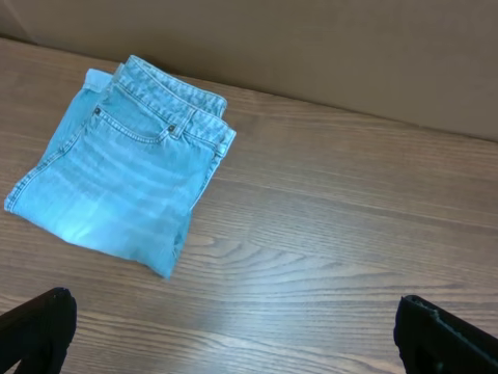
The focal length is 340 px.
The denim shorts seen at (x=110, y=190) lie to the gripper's left.
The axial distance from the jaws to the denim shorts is 332 millimetres.
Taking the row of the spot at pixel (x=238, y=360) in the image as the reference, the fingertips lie above it.
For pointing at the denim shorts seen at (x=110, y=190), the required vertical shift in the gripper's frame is down.
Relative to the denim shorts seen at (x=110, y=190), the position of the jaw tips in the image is lower.
